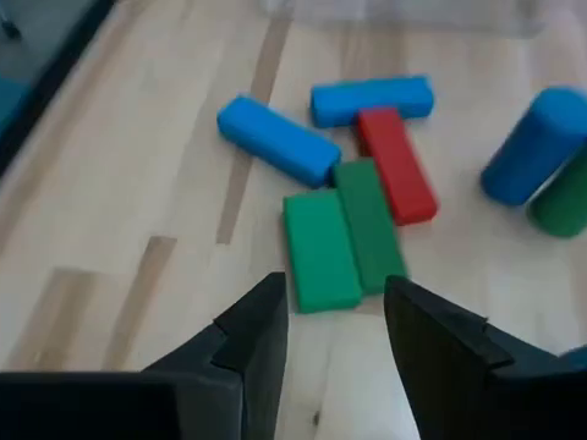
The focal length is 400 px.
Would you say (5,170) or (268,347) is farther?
(5,170)

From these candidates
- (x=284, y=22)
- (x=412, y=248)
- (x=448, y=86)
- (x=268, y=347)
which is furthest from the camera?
(x=284, y=22)

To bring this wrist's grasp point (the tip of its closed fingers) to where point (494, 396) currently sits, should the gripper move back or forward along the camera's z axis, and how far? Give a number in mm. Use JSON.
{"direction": "back", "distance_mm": 56}

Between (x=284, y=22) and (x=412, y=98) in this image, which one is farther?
(x=284, y=22)

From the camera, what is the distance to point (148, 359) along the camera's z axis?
182 millimetres

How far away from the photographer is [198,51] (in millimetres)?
290

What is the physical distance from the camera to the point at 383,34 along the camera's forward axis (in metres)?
0.297

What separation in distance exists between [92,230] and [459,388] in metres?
0.206

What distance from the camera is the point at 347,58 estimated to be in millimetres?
284

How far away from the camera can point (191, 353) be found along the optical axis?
64 mm

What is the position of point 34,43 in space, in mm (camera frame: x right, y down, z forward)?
(-991, -677, 1530)

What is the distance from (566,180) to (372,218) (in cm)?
9.5

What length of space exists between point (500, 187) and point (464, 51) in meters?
0.129

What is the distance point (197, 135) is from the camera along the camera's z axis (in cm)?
24.9

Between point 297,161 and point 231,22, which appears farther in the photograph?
point 231,22

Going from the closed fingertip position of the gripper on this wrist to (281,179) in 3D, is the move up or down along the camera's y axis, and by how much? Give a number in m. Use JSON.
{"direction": "up", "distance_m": 0.043}

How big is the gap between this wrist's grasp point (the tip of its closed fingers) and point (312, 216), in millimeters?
96

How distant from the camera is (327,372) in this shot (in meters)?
0.177

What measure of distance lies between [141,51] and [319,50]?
0.130m

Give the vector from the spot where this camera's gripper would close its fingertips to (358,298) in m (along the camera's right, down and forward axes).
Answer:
(0.017, 0.018, 0.074)

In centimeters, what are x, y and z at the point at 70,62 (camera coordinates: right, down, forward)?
(-16.0, -11.2, 28.5)

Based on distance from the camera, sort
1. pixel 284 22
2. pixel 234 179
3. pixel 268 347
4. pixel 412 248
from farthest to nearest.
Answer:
pixel 284 22
pixel 234 179
pixel 412 248
pixel 268 347

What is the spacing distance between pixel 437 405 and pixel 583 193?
162mm

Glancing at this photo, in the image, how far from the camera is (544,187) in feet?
0.679

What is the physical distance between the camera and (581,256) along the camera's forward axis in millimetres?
203

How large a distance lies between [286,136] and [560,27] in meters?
0.246

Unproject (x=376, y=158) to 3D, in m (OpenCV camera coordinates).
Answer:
(0.046, -0.035, 0.221)
